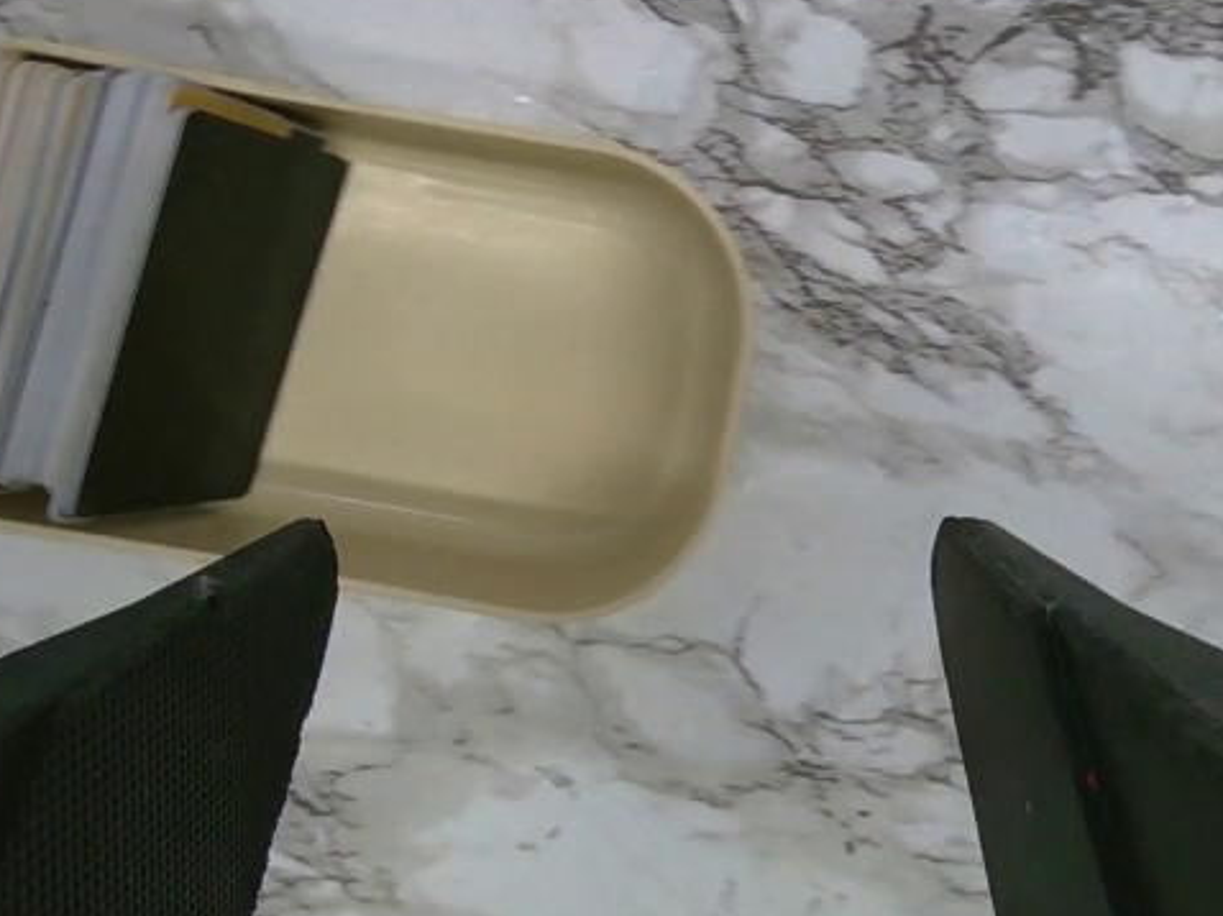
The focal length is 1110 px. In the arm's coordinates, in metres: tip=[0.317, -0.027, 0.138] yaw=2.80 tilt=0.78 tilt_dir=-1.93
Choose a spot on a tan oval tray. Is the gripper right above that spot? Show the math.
Tan oval tray: at (492, 420)
Where the gripper would land: (646, 434)
Gap right in the picture ≈ -0.038 m
Gap up in the picture ≈ 0.003 m
Picture right, in the arm's axes = (cos(yaw), sin(yaw)) = (cos(2.80), sin(2.80)) = (-0.942, 0.335)
Picture up, in the arm's axes = (-sin(yaw), cos(yaw)) = (-0.335, -0.942)
Move = gap right · picture right + gap up · picture up = -0.038 · (-0.942, 0.335) + 0.003 · (-0.335, -0.942) = (0.035, -0.016) m
Target = tip + move = (0.317, -0.027) + (0.035, -0.016) = (0.352, -0.043) m
Distance to move = √(0.035² + (-0.016)²) = 0.038 m
Lined up (within 0.02 m)? 0.038 ≥ 0.02, so no
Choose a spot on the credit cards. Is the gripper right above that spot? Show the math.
Credit cards: at (16, 267)
Where the gripper would land: (646, 434)
Gap right in the picture ≈ -0.121 m
Gap up in the picture ≈ 0.040 m
Picture right, in the arm's axes = (cos(yaw), sin(yaw)) = (cos(2.80), sin(2.80)) = (-0.942, 0.335)
Picture up, in the arm's axes = (-sin(yaw), cos(yaw)) = (-0.335, -0.942)
Move = gap right · picture right + gap up · picture up = -0.121 · (-0.942, 0.335) + 0.040 · (-0.335, -0.942) = (0.101, -0.078) m
Target = tip + move = (0.317, -0.027) + (0.101, -0.078) = (0.418, -0.105) m
Distance to move = √(0.101² + (-0.078)²) = 0.128 m
Lined up (within 0.02 m)? 0.128 ≥ 0.02, so no
